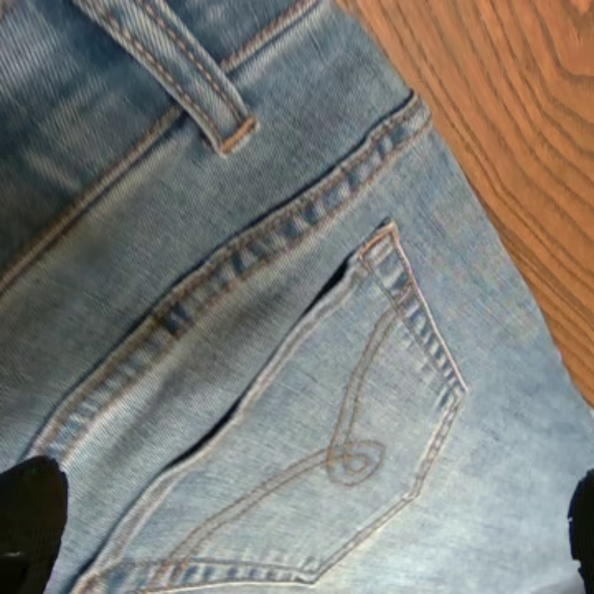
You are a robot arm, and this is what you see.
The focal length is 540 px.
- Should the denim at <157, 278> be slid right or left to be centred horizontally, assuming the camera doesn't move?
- right
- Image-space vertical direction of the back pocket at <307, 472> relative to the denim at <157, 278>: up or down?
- down
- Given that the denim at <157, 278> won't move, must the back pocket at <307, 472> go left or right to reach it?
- left
